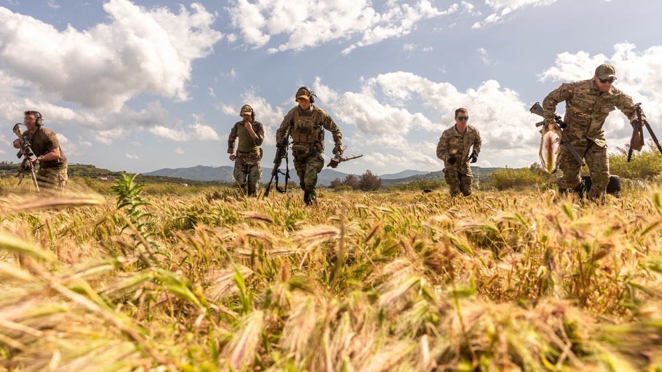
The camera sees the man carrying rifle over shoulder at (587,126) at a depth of 4.596 meters.
